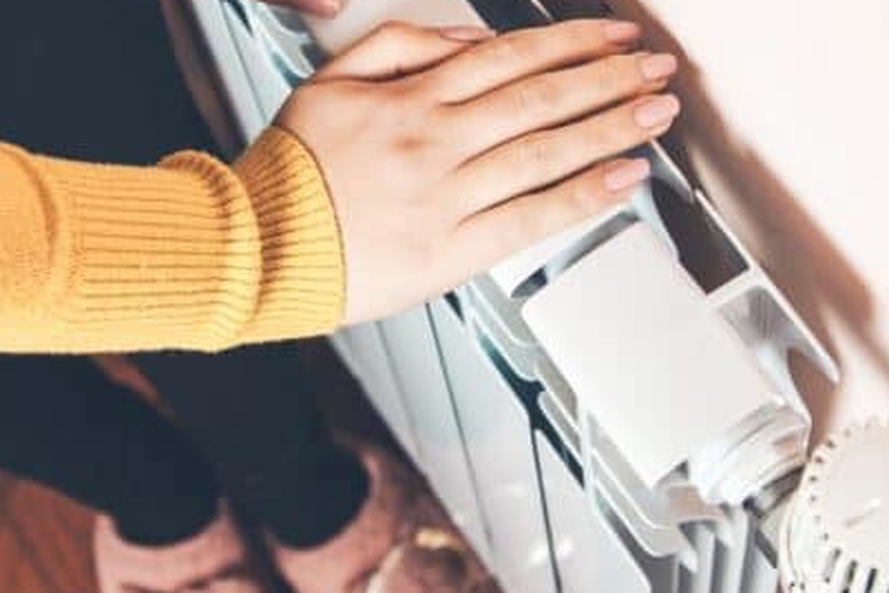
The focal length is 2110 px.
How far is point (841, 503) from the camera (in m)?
0.621
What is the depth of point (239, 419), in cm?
109.8
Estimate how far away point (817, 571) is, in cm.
62.5
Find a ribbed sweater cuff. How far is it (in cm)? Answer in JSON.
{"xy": [197, 248], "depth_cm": 71.5}
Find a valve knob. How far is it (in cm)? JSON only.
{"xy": [879, 536], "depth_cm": 61.5}
